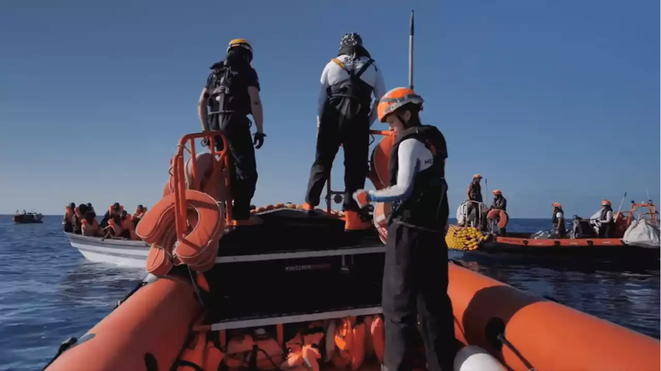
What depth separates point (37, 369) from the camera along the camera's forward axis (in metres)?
6.68

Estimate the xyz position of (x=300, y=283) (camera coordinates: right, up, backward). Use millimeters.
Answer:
(-304, -998, -4855)

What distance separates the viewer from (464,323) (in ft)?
13.1

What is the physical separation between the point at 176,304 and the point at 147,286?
0.50m

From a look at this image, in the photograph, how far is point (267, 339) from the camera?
160 inches

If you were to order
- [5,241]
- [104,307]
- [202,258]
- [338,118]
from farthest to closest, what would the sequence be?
[5,241] → [104,307] → [338,118] → [202,258]

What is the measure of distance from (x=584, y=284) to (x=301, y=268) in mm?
13996

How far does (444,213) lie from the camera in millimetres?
3248

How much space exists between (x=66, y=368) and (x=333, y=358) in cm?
211

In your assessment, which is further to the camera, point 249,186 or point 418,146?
point 249,186

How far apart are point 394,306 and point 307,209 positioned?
264 centimetres

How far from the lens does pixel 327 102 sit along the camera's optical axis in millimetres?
5062

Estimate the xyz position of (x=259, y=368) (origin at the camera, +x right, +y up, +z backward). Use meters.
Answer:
(-0.59, -1.52, -3.93)

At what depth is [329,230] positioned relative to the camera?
508 centimetres

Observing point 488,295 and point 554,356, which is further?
point 488,295

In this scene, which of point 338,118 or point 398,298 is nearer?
point 398,298

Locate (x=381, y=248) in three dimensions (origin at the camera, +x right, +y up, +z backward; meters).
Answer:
(0.49, -0.61, -4.56)

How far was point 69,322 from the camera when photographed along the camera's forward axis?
9609mm

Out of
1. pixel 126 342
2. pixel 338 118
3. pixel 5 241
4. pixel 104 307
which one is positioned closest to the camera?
pixel 126 342

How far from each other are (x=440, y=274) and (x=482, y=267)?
18.2 metres

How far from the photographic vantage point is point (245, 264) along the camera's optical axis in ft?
15.8

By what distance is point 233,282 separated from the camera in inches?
188

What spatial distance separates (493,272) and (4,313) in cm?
1592
